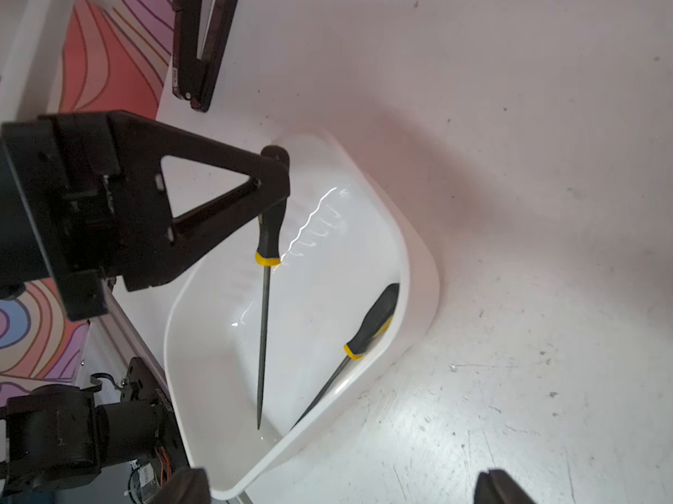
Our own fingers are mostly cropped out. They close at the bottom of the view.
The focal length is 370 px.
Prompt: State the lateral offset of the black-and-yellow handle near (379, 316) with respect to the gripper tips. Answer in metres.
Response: Right by 0.019 m

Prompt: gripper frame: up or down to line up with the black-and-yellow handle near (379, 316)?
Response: Down

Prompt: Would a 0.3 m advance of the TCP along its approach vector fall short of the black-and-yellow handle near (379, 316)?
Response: No

